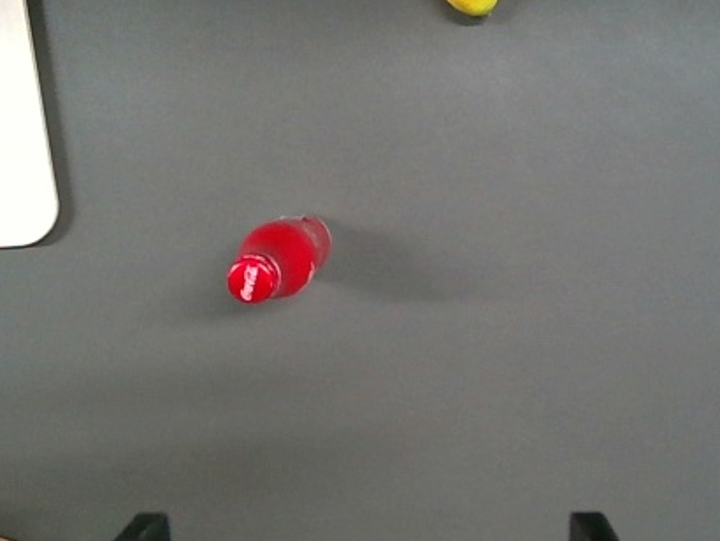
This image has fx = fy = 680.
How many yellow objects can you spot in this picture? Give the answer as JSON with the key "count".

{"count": 1}

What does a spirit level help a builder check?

Whether a surface is level

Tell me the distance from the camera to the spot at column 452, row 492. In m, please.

About 0.606 meters

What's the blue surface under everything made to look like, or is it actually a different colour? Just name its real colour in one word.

Grey

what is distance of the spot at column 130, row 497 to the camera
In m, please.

About 0.617 meters

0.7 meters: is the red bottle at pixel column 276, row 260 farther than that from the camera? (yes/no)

No

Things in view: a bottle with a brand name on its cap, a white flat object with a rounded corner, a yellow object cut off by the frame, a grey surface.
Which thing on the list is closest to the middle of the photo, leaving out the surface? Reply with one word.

Bottle

